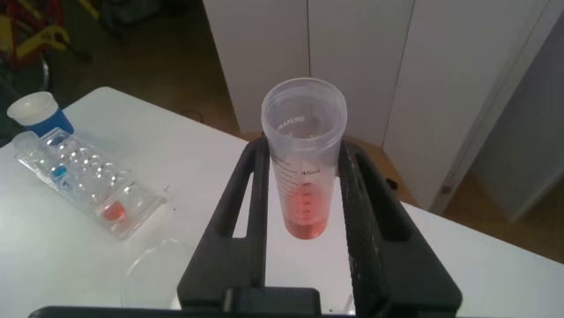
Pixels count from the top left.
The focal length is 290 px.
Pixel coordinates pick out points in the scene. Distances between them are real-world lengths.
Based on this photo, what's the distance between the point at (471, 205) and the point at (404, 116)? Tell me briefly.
Looks like 46.5 cm.

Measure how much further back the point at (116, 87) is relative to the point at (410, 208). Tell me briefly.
181.2 cm.

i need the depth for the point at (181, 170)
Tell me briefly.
The camera is 50.2 cm from the point at (181, 170).

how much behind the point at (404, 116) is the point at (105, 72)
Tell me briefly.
122.8 cm.

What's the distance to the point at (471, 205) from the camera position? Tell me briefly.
I'd estimate 117.0 cm.

